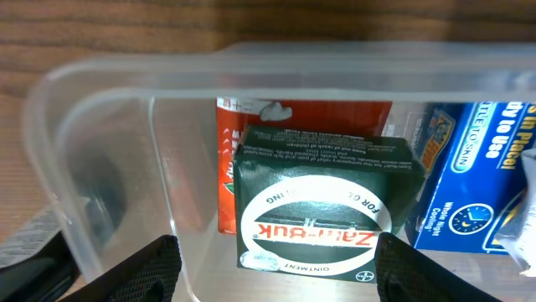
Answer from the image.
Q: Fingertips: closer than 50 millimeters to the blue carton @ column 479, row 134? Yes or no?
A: No.
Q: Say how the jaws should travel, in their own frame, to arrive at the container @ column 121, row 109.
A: Left by 85 millimeters, up by 25 millimeters, forward by 80 millimeters.
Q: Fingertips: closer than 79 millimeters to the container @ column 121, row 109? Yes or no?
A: No.
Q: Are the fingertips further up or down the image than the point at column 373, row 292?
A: Up.
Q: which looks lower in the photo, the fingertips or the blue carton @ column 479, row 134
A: The fingertips.
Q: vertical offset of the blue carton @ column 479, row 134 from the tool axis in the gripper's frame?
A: Up by 29 millimeters.
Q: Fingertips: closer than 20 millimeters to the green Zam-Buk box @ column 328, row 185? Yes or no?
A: No.
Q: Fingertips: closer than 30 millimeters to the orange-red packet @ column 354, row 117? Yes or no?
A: No.
